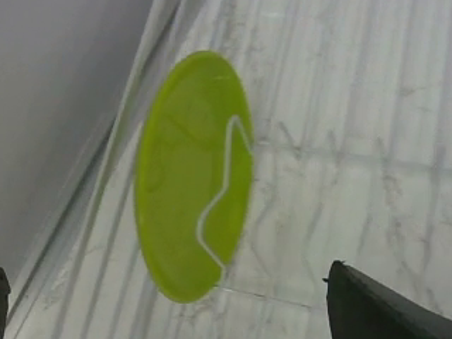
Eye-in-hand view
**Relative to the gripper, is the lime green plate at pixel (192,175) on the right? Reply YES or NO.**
YES.

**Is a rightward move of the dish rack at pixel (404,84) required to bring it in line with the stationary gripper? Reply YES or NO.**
NO.

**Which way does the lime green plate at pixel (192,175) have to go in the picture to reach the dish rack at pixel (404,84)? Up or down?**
Up.

